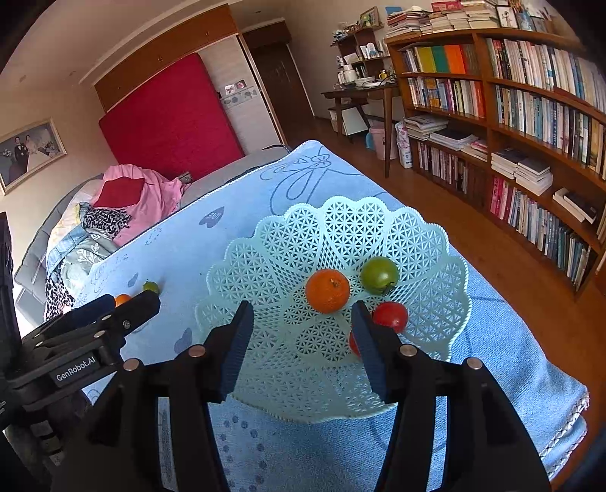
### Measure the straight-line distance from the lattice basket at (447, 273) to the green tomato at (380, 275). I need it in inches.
About 2.3 inches, straight-line.

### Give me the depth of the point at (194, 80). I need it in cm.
The point at (194, 80) sits about 221.3 centimetres away.

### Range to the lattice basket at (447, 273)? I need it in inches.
Somewhere near 6.2 inches.

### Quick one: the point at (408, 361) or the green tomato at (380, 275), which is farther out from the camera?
The green tomato at (380, 275) is further away.

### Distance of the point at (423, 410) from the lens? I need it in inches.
Approximately 1.8 inches.

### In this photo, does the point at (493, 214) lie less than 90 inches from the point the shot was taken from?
Yep.

